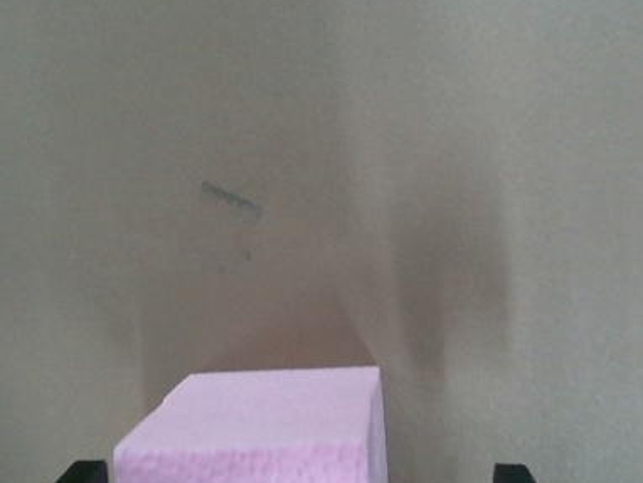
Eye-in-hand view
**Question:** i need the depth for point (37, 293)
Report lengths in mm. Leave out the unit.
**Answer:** 210

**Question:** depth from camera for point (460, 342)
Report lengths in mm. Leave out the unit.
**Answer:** 193

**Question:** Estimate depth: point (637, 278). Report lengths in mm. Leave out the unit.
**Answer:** 185

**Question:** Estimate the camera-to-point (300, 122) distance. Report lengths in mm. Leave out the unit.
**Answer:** 195

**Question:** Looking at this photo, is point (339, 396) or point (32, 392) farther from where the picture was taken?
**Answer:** point (32, 392)

